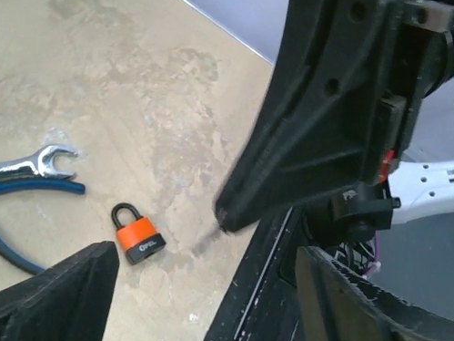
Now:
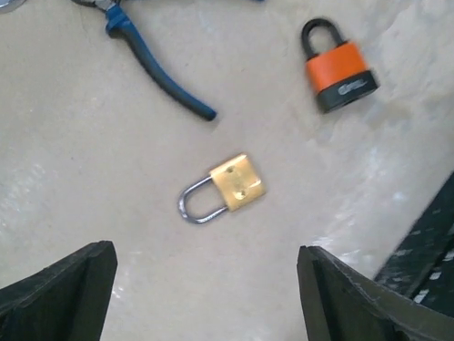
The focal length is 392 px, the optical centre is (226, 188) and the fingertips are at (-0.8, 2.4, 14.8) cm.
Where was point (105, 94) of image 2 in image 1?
out of view
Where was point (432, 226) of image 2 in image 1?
[221, 335]
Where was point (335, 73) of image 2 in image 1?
[136, 237]
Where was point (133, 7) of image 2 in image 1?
out of view
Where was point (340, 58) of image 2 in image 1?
[139, 227]
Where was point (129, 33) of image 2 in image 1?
out of view
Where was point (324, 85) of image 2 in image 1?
[129, 245]
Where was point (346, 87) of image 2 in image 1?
[144, 246]
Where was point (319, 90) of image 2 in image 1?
[127, 249]
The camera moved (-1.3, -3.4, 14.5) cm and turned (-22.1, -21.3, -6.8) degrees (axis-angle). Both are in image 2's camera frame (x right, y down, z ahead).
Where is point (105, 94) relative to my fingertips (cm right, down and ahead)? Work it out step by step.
Same point in image 1: out of view, so can't triangulate
Depth ≈ 30.5 cm
Right of the camera = (x − centre x) × depth / focal length = (105 − 226) × 30.5 / 392 = -9.4 cm
Down from the camera = (y − centre y) × depth / focal length = (94 − 188) × 30.5 / 392 = -7.3 cm
From the fingertips = (right, down, depth) − fingertips = (-9.4, -7.3, 30.5) − (-0.8, 2.4, 14.8) = (-8.6, -9.7, 15.7) cm
Is that point where the fingertips would close? no
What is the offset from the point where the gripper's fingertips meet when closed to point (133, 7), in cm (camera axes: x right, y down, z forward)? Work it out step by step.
Same point in image 1: out of view, so can't triangulate
Depth ≈ 30.6 cm
Right of the camera = (x − centre x) × depth / focal length = (133 − 226) × 30.6 / 392 = -7.3 cm
Down from the camera = (y − centre y) × depth / focal length = (7 − 188) × 30.6 / 392 = -14.1 cm
From the fingertips = (right, down, depth) − fingertips = (-7.3, -14.1, 30.6) − (-0.8, 2.4, 14.8) = (-6.5, -16.5, 15.8) cm
Is that point where the fingertips would close? no
